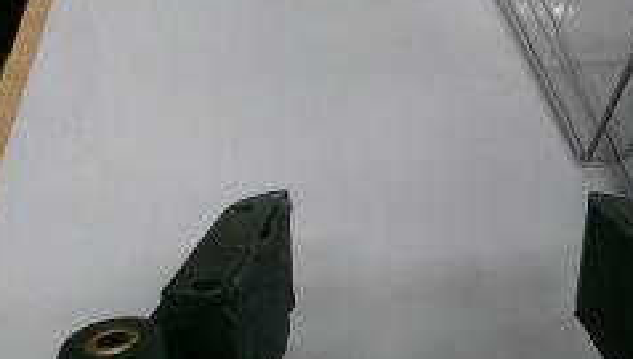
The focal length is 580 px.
From the camera's viewpoint, the farther of point [567, 251] and point [365, 46] is point [365, 46].
From the camera's viewpoint, the farther of point [211, 46] and point [485, 309] is point [211, 46].
From the camera's viewpoint, the farther of point [184, 73] and point [184, 192] is point [184, 73].
Point [341, 291] has a depth from the camera of 18.4 cm.
